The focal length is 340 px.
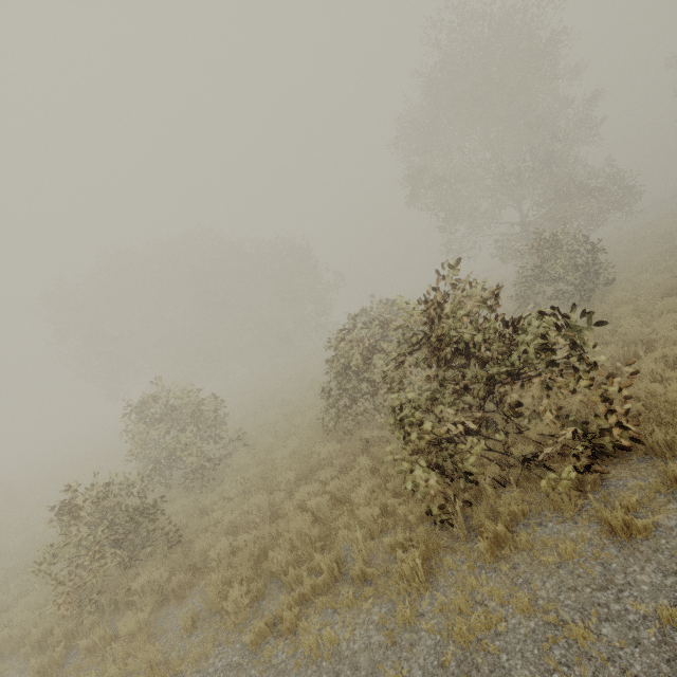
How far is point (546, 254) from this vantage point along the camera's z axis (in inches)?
563

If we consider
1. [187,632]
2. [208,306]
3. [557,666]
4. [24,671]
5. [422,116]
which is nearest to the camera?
[557,666]

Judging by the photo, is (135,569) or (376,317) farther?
(376,317)

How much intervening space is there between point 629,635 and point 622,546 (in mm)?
1055

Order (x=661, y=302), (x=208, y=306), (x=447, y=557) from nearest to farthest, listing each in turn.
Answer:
(x=447, y=557), (x=661, y=302), (x=208, y=306)

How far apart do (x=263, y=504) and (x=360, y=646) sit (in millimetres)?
4241

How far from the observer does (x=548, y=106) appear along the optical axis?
22969 mm

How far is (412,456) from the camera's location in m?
5.05

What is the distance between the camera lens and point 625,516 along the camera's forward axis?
400cm

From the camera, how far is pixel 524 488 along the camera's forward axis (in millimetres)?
5484

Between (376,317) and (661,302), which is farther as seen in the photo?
(661,302)

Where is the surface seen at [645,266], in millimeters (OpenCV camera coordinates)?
(13135, -3097, 14469)

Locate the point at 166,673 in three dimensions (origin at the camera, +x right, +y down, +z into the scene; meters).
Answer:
(-2.38, 4.63, 4.68)

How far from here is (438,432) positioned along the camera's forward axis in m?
4.89

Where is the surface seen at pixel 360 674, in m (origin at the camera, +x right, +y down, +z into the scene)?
(0.24, 3.70, 3.72)

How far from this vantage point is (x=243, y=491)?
970cm

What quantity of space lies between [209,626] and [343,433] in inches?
229

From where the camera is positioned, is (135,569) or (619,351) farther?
(619,351)

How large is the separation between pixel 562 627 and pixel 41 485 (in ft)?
101

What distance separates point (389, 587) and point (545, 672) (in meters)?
1.97

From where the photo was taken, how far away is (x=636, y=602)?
328 centimetres

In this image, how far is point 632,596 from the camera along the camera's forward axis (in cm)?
342
